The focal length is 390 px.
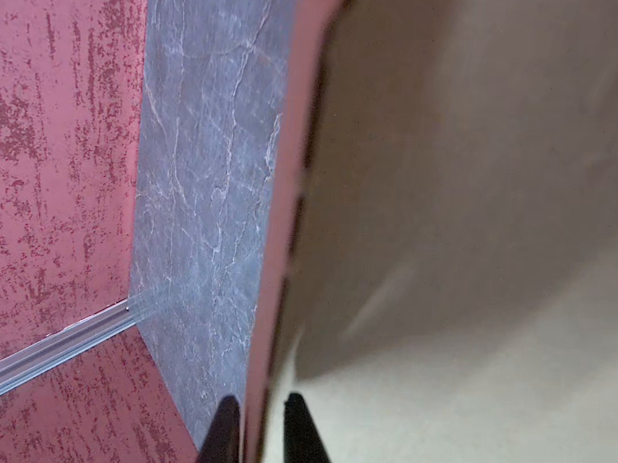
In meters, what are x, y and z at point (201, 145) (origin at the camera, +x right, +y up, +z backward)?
(-0.084, 0.062, -0.286)

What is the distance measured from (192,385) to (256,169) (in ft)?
1.155

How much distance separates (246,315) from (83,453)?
447mm

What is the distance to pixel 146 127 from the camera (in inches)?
13.72

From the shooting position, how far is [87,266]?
1.750ft

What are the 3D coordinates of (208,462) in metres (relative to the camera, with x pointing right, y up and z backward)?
(-0.019, -0.039, -0.073)

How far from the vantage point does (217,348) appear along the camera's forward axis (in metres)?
0.395

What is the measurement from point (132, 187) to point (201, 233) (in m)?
0.192

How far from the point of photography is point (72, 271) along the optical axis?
20.28 inches

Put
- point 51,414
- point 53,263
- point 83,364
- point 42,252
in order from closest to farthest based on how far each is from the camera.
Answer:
point 42,252
point 53,263
point 51,414
point 83,364

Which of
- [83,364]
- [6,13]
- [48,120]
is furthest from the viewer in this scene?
[83,364]

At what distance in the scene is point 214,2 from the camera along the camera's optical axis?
0.218 metres

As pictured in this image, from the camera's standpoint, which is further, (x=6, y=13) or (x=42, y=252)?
(x=42, y=252)

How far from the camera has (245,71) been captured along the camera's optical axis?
220 millimetres

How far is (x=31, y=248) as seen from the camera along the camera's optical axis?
0.425 m

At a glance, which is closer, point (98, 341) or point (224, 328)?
point (224, 328)

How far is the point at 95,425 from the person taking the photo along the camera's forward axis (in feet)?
1.951

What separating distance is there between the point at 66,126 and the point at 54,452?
47.5 cm

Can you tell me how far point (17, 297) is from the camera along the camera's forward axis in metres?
0.474

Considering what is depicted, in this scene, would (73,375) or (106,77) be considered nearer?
(106,77)

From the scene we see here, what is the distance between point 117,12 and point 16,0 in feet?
0.249

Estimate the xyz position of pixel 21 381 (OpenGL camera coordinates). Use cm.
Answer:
(-45.0, -21.9, -57.7)

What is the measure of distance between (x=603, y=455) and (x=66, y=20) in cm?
37.0
